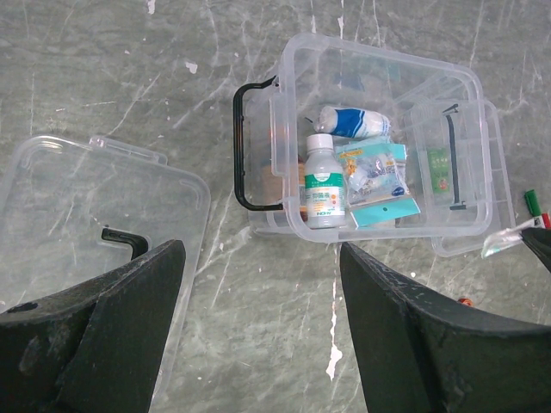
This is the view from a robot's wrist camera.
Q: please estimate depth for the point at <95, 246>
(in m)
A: roughly 0.305m
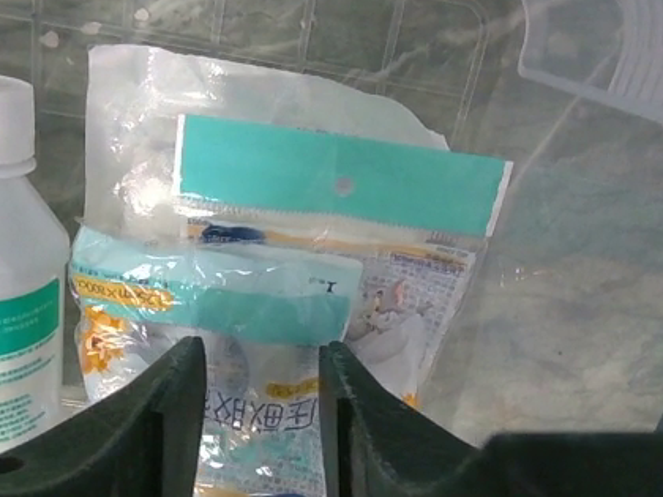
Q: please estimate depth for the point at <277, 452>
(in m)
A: roughly 0.143m
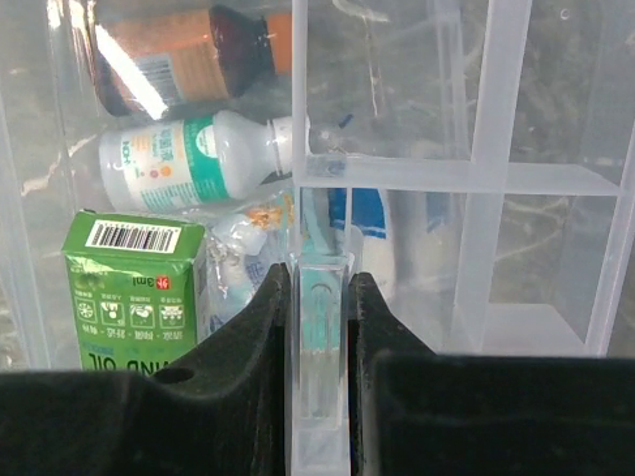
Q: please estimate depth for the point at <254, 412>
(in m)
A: roughly 0.070m
